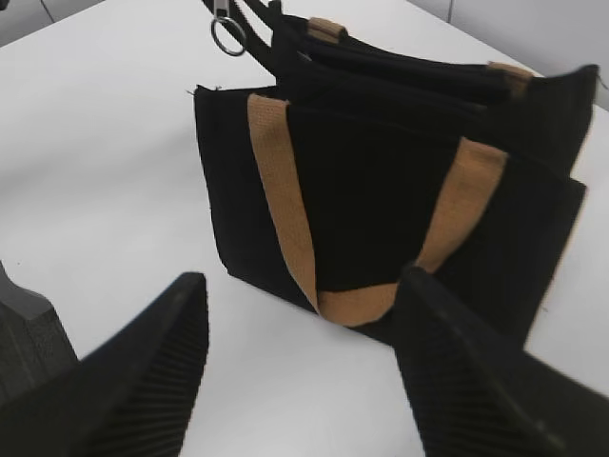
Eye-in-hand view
1. What is the current distance between the fingertips and the bag located at 358,178 (centimeters)?
16.2
